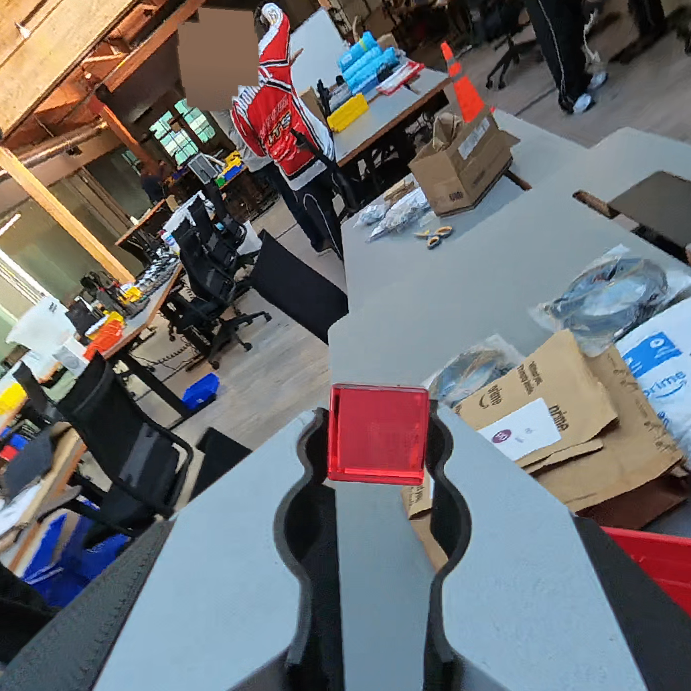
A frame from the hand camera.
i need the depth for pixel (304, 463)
about 108 mm
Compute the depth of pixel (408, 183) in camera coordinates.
about 2184 mm
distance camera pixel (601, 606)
about 69 mm
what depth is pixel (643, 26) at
about 4256 mm
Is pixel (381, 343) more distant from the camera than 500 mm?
yes
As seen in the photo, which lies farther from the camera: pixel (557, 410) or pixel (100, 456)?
pixel (100, 456)
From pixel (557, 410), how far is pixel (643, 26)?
about 4684 mm
